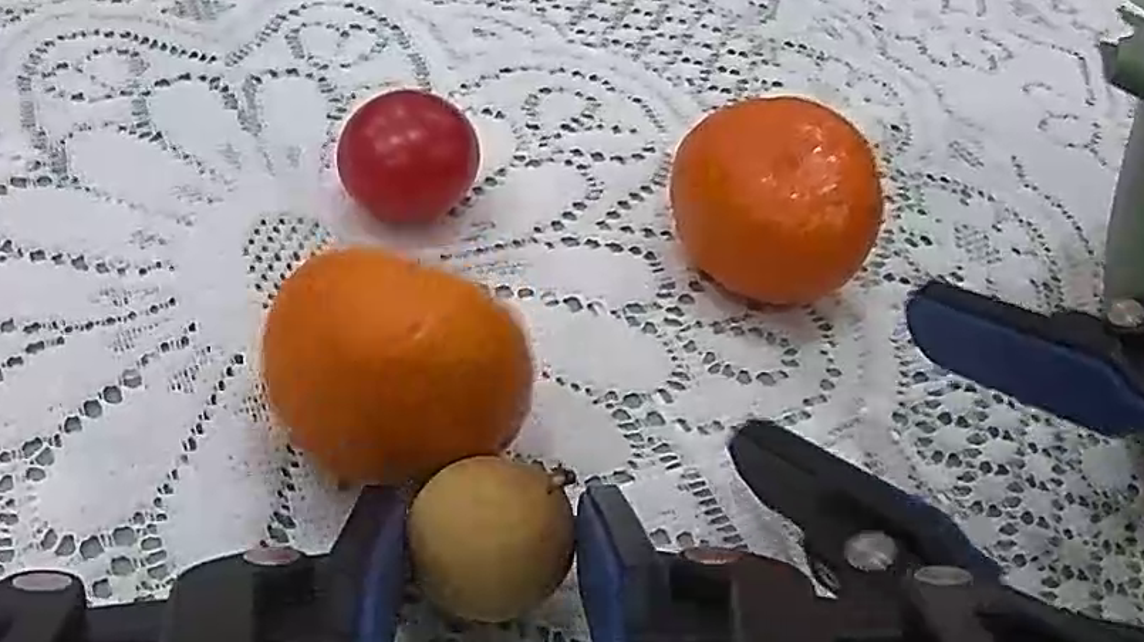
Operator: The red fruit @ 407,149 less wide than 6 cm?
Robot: Yes
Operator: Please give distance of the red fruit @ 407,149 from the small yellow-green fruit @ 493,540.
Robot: 0.103 m
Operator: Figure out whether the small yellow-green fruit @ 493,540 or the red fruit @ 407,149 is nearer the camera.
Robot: The small yellow-green fruit
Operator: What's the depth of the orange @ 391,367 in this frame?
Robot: 0.161 m
